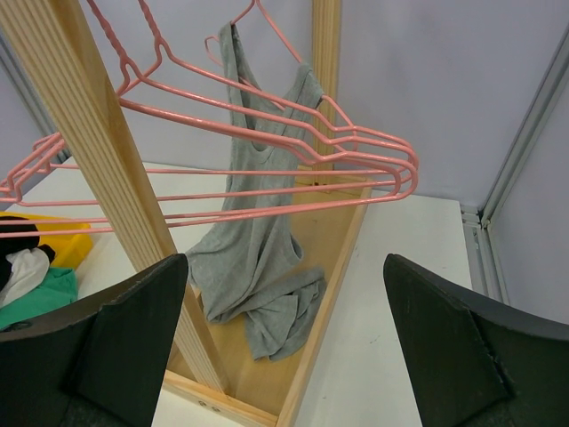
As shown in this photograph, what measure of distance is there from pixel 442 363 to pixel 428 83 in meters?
0.693

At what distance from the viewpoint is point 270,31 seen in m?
0.677

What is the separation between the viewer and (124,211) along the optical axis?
25.5 centimetres

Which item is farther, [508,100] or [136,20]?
[136,20]

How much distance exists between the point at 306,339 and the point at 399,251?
0.283 m

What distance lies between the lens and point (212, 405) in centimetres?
49.2

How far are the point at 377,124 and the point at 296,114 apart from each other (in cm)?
42.1

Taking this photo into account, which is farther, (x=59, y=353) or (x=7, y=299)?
(x=7, y=299)

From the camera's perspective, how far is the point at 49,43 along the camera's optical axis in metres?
0.175

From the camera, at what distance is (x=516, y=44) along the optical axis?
0.595 m

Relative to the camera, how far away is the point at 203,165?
961mm

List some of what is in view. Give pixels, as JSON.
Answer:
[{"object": "pink wire hanger", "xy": [356, 133]}]

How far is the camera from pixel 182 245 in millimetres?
765

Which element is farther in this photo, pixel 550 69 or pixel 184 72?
pixel 184 72

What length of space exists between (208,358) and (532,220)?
2.027 feet

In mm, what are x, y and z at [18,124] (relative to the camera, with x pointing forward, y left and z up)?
(914, 717, 245)

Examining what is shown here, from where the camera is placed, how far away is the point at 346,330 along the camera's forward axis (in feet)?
1.986

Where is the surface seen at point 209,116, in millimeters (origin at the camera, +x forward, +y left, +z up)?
(845, 191, 246)
